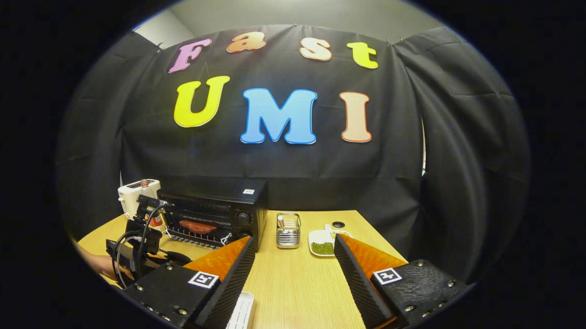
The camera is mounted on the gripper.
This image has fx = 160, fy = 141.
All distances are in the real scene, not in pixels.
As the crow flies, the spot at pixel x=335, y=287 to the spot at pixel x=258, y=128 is 71.0 centimetres.
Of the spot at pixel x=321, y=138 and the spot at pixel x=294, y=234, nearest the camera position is the spot at pixel x=294, y=234.
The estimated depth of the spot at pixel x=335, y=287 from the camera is 24.7 centimetres.
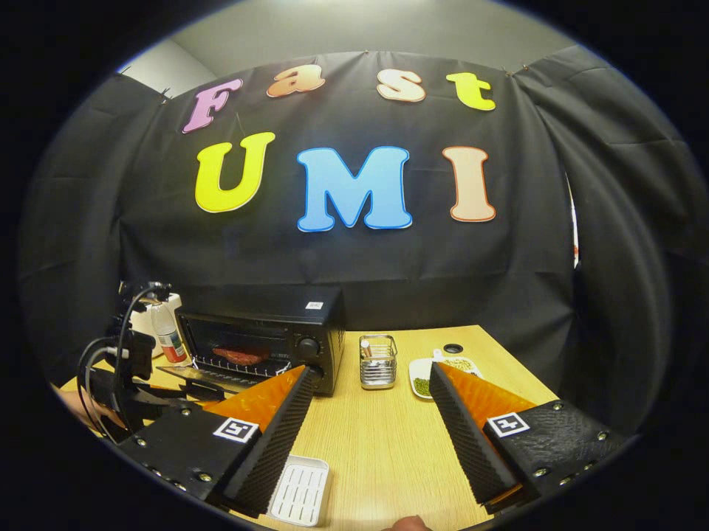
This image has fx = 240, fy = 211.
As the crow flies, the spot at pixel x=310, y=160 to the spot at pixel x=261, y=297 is 48.7 centimetres.
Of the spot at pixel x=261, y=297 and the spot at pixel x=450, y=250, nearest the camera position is the spot at pixel x=261, y=297.
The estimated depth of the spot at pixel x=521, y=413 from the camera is 5.8 centimetres.
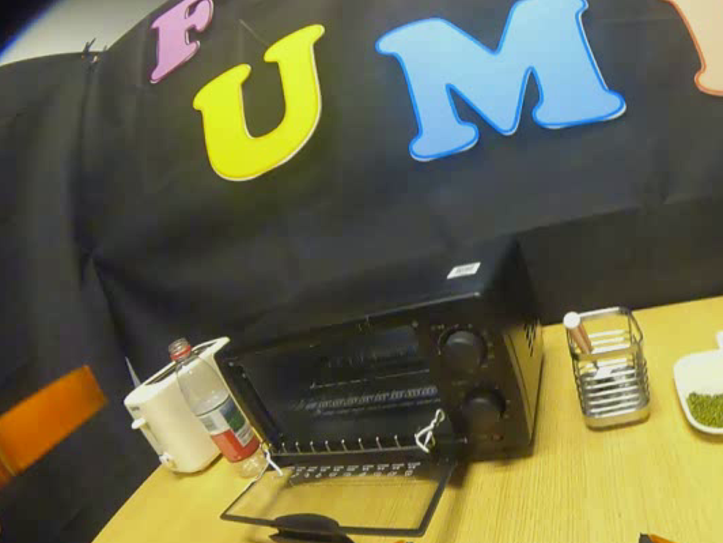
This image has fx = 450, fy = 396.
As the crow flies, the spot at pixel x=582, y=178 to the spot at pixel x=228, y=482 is 72.5 centimetres.
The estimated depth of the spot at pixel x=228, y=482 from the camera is 56.0 centimetres.
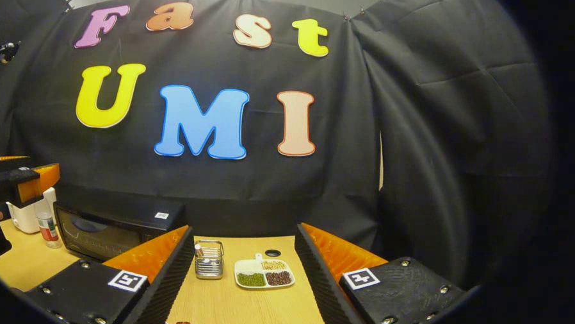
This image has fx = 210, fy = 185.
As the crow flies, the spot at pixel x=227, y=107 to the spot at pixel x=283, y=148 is 28.0 centimetres.
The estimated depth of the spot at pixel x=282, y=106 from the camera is 80.2 centimetres.
